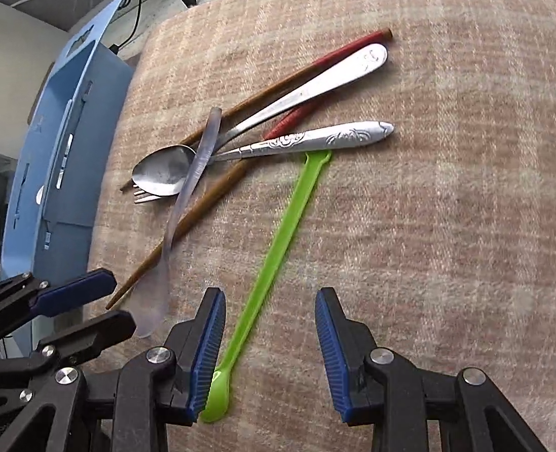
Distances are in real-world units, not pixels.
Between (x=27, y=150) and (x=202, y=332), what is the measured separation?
1.273 feet

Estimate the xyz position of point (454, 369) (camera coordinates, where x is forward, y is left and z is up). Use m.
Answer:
(0.106, -0.074, -0.060)

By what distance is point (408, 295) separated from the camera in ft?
0.399

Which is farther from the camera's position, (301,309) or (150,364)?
(301,309)

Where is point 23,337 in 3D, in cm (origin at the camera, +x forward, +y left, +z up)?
(20.3, 23.2, -10.5)

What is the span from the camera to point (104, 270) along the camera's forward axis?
0.170 metres

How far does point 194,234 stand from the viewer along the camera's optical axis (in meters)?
0.184

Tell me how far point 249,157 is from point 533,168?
0.475 ft

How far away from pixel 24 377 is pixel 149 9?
1.572ft

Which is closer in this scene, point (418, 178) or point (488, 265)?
point (488, 265)

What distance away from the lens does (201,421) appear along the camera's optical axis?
16.3 centimetres

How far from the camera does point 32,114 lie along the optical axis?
0.426m

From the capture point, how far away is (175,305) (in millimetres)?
183

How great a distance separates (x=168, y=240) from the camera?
0.611 feet

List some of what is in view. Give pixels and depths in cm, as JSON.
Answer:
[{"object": "long green spoon", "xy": [282, 229], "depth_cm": 15.5}]

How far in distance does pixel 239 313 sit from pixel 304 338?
0.039m

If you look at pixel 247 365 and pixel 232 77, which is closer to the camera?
pixel 247 365

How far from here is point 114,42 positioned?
0.386 meters
